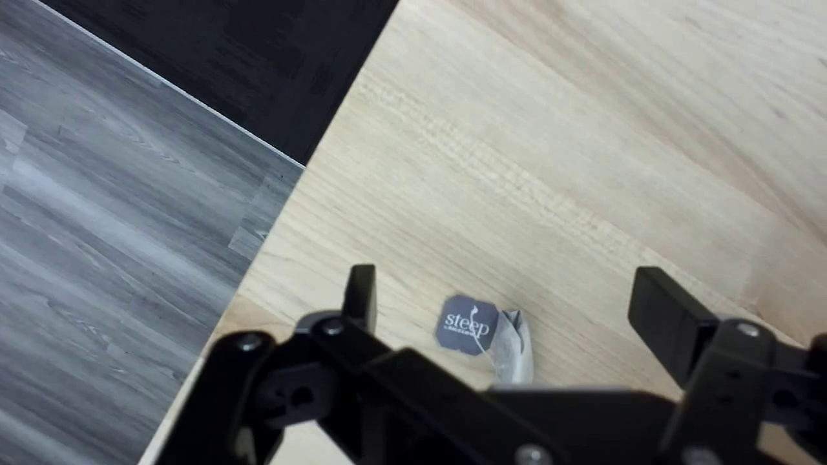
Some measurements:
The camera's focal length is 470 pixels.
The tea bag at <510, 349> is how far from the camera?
21.3cm
